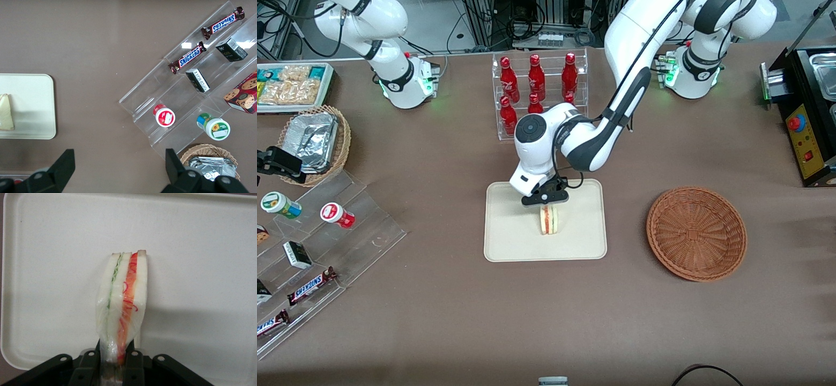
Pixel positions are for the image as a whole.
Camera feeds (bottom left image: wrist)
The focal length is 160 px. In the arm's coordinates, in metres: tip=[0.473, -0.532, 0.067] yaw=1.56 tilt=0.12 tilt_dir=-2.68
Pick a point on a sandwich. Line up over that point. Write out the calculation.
Sandwich: pixel (122, 309)
Going straight down, the gripper lands at: (118, 341)
Offset right in the image ≈ 0.009 m
Offset up in the image ≈ 0.039 m
Image right, in the arm's axes = (cos(yaw), sin(yaw)) = (cos(1.56), sin(1.56)) = (0.011, 1.000)
Image up, in the arm's axes = (-sin(yaw), cos(yaw)) = (-1.000, 0.011)
Move = offset right × image right + offset up × image up = 0.009 × (0.011, 1.000) + 0.039 × (-1.000, 0.011) = (-0.039, 0.009) m
New position = tip + move = (0.473, -0.532) + (-0.039, 0.009) = (0.434, -0.523) m
Length of the move = √((-0.039)² + 0.009²) = 0.040 m
Lined up before the move (within 0.02 m)? 0.040 ≥ 0.02, so no
